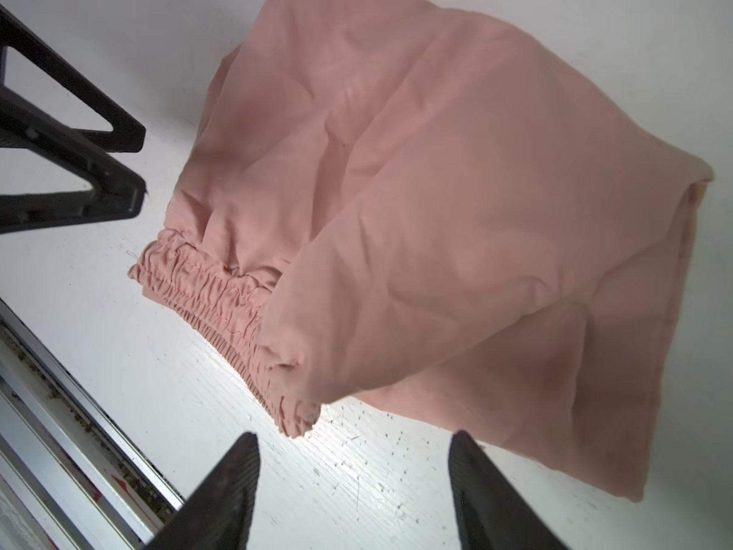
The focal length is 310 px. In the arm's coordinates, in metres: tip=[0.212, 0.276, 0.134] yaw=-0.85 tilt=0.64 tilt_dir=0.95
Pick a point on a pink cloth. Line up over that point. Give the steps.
Pink cloth: pixel (425, 241)
Spot straight below the gripper: (378, 383)
Error right in the image ≈ 0.028 m
Error up in the image ≈ 0.071 m
Image right, in the arm's axes = (cos(yaw), sin(yaw)) = (cos(-0.85), sin(-0.85)) = (0.660, -0.751)
Image up, in the arm's axes = (-sin(yaw), cos(yaw)) = (0.751, 0.660)
Move = error right × image right + error up × image up = 0.028 × (0.660, -0.751) + 0.071 × (0.751, 0.660) = (0.072, 0.026) m
Target = tip + move = (0.212, 0.276) + (0.072, 0.026) = (0.284, 0.302) m
Length of the move = √(0.072² + 0.026²) = 0.077 m
Already lined up (within 0.02 m)? 0.077 ≥ 0.02, so no
